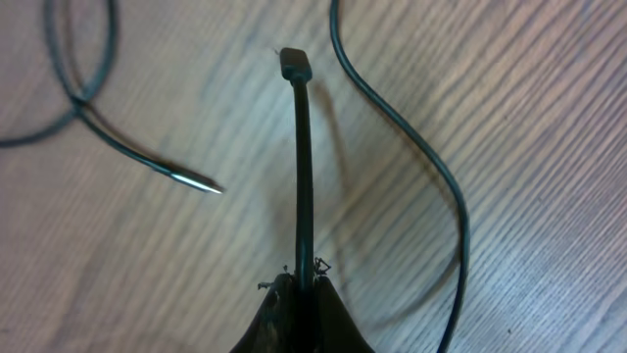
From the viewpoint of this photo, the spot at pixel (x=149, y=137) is 0.207 m away.
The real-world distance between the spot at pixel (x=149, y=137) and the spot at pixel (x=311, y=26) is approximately 0.125 m.
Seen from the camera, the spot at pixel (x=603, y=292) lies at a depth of 0.195 m.
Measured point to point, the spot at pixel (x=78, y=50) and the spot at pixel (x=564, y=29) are 0.299 m apart.
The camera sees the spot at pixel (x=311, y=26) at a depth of 0.193 m.
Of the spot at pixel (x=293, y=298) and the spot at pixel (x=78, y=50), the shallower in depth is the spot at pixel (x=293, y=298).
